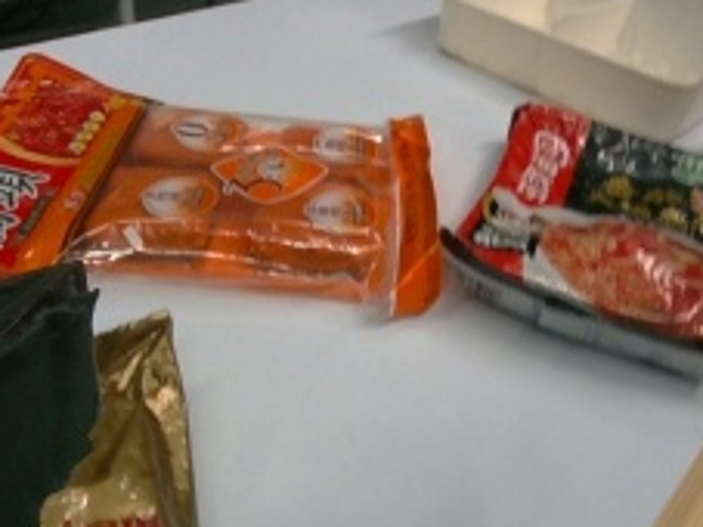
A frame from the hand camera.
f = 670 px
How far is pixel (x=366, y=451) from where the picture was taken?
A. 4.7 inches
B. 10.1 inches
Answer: B
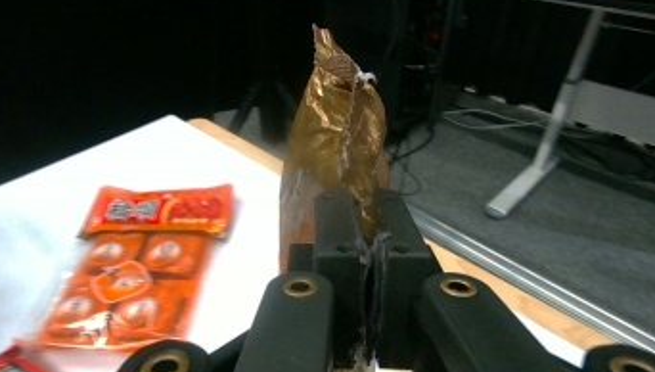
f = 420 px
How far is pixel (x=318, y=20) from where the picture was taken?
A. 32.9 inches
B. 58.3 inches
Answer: B
